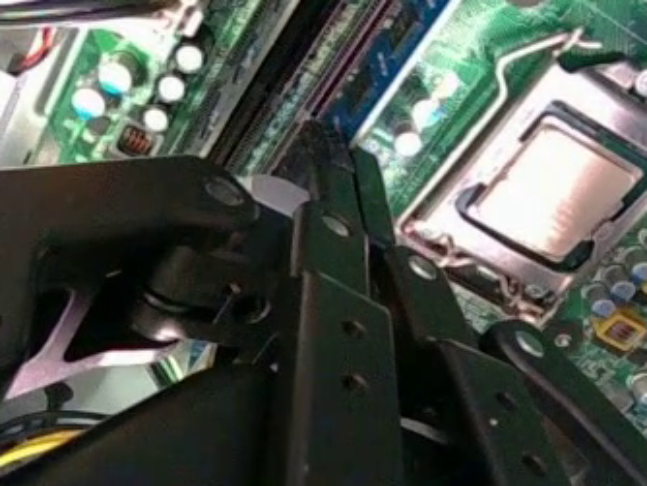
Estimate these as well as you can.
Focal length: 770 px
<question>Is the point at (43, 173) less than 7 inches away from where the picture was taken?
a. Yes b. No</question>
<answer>a. Yes</answer>
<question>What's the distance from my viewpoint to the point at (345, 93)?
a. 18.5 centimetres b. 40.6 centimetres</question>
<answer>a. 18.5 centimetres</answer>
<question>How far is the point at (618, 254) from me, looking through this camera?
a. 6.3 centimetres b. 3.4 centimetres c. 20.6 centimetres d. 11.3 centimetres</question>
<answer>c. 20.6 centimetres</answer>
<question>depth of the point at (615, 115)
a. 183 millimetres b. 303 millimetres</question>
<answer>a. 183 millimetres</answer>
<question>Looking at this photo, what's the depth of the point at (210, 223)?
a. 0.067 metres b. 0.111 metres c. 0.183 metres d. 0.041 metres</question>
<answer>b. 0.111 metres</answer>
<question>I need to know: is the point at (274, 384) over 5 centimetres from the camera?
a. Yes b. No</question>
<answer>a. Yes</answer>
